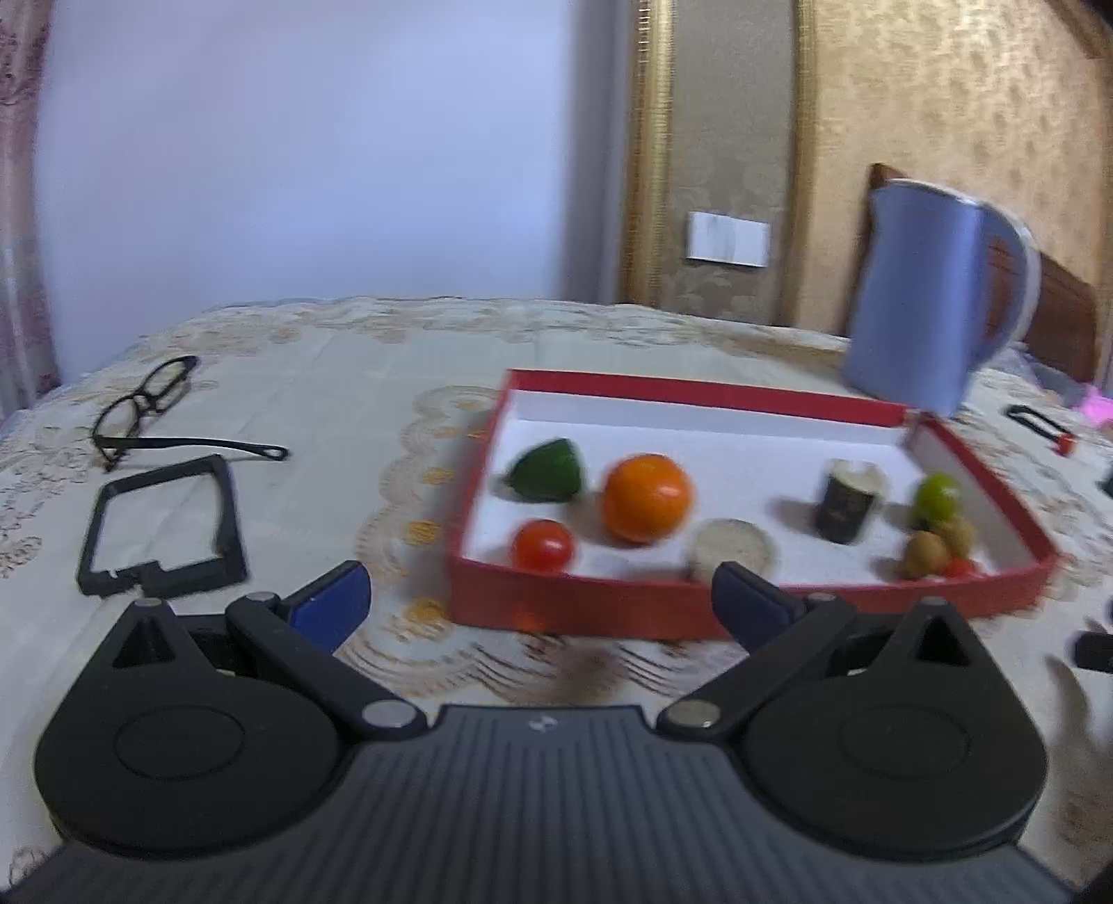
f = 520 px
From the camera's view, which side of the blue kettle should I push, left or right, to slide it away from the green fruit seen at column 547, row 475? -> left
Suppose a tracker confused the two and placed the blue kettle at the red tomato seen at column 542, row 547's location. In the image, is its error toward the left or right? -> left
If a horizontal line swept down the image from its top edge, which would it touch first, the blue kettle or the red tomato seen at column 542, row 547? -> the blue kettle
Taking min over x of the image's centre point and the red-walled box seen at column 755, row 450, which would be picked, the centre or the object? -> the centre
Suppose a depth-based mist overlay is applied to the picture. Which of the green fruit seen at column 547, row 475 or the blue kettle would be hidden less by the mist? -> the green fruit
